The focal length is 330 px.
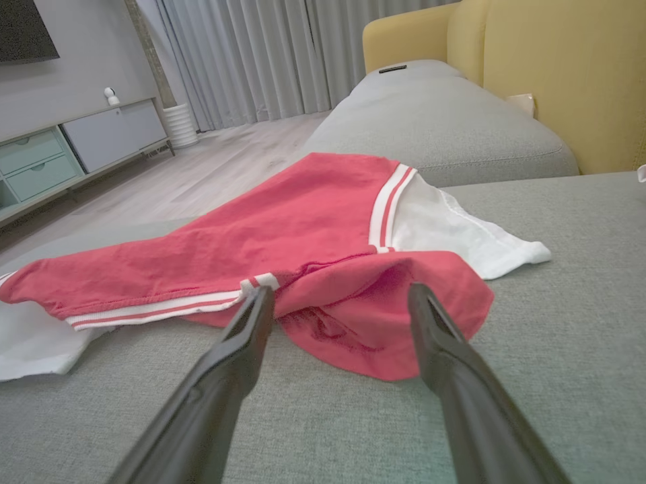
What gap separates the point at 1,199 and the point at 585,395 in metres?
2.481

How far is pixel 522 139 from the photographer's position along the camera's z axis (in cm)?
57.4

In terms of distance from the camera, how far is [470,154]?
568 mm

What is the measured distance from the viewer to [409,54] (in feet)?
8.336

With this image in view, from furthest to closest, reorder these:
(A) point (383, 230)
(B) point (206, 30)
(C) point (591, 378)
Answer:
(B) point (206, 30), (A) point (383, 230), (C) point (591, 378)

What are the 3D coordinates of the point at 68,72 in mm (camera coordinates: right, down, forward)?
(-1898, -1262, 2567)

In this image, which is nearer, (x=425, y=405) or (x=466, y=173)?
(x=425, y=405)

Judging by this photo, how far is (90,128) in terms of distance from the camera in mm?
2280

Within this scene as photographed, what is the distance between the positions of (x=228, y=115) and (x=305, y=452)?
14.142 feet

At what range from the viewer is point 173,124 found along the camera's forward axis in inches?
127.91

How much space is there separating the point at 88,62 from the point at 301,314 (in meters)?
3.479

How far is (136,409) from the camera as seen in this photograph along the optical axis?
0.185 m

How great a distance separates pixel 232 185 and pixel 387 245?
1.827 m

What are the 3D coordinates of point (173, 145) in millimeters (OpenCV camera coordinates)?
(-1436, -923, 3306)

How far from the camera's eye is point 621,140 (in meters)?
0.480

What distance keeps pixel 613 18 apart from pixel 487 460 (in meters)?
0.687

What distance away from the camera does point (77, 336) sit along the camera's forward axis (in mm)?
238

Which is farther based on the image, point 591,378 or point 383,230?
point 383,230

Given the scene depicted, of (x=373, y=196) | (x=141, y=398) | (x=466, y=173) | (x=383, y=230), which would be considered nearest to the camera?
(x=141, y=398)

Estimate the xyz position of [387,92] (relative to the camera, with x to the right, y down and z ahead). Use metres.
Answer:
(0.218, -0.499, 1.137)

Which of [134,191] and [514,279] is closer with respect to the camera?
[514,279]

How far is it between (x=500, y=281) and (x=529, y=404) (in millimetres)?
87

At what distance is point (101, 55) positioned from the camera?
2864 mm
